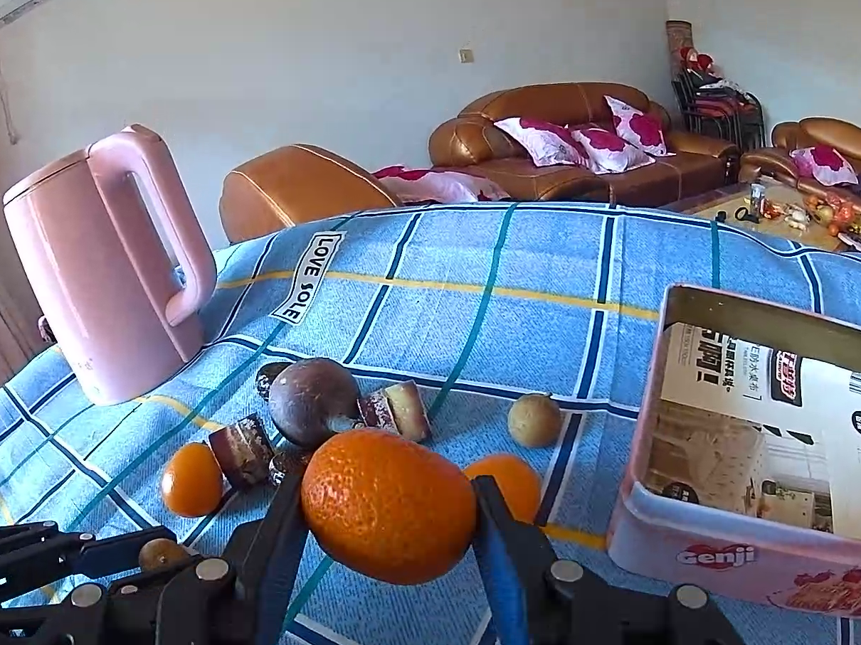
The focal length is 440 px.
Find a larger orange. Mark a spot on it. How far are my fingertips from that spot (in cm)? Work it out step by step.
Where the fingertips would meet: pixel (388, 492), depth ≈ 12.9 cm
Larger orange: pixel (389, 506), depth ≈ 9.6 cm
Forward = object depth - fingertip depth = 9.6 - 12.9 = -3.3 cm
Right of the fingertips ≈ 0.0 cm
Down from the fingertips ≈ -0.6 cm
Total distance = √(forward² + right² + down²) = √((-3.3)² + 0.0² + (-0.6)²) = 3.4 cm
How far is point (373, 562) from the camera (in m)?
0.094
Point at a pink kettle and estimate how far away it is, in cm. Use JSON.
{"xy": [121, 317], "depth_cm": 31.2}
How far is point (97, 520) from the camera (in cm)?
21.4
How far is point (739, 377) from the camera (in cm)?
18.8
